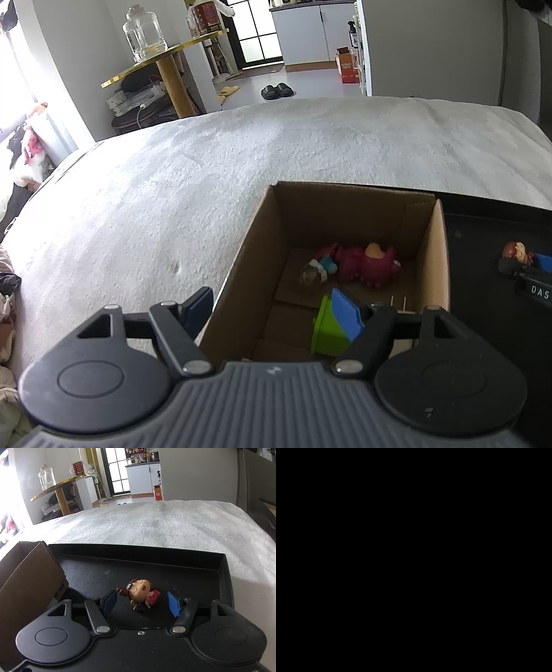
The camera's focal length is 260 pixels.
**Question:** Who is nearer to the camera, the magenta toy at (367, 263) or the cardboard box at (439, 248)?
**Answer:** cardboard box

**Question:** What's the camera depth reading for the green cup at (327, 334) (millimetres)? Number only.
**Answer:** 187

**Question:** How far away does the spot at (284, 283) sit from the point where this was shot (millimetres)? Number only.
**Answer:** 271

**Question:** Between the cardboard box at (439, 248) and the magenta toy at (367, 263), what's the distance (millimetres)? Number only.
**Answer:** 76

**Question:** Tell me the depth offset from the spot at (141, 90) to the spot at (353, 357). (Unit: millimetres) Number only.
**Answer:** -1273

